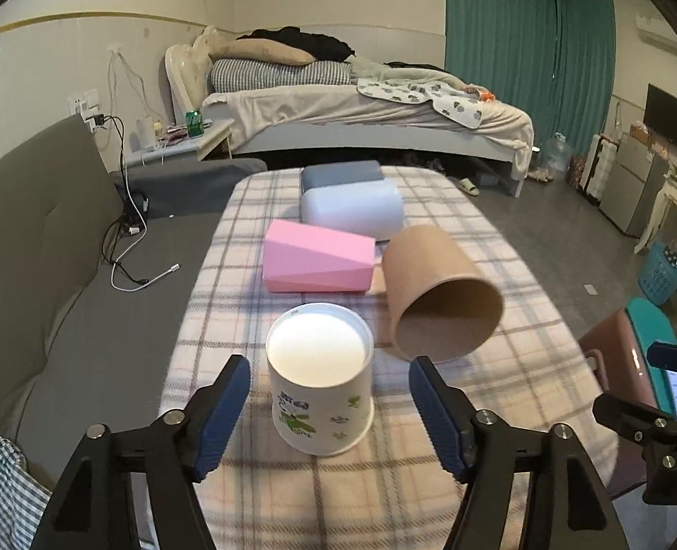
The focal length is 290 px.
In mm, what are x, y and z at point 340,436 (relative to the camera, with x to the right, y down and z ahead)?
(2, 94, 150)

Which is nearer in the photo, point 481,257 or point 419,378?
point 419,378

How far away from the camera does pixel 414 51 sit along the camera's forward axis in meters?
2.200

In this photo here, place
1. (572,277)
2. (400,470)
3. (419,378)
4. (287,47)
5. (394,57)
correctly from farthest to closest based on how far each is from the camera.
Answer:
(394,57) > (287,47) > (572,277) > (400,470) > (419,378)

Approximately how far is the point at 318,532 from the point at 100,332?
0.599m

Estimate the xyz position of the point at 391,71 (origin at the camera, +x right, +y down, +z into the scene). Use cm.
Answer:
(38.1, -142.7, 163.8)

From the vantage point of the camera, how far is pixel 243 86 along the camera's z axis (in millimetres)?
1313

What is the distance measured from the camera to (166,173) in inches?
29.32

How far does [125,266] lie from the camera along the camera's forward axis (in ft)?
2.009

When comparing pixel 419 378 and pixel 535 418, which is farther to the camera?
pixel 535 418

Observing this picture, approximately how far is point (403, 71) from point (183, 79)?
1.416m

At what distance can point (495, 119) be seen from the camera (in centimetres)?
132.0

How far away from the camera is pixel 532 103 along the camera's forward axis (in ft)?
7.997

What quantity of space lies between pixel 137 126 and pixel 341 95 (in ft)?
3.274

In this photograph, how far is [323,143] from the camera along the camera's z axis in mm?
1433

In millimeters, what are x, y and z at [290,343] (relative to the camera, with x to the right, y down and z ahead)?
(-23, 33, 136)

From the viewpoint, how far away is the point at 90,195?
0.583 meters

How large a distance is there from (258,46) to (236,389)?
1.879m

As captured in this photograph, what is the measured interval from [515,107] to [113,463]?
3.875m

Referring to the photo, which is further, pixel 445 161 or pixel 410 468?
pixel 445 161

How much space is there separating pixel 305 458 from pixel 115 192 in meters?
0.961

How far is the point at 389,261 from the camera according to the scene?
0.763 feet

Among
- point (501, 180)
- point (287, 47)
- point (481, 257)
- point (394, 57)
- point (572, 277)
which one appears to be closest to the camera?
point (481, 257)
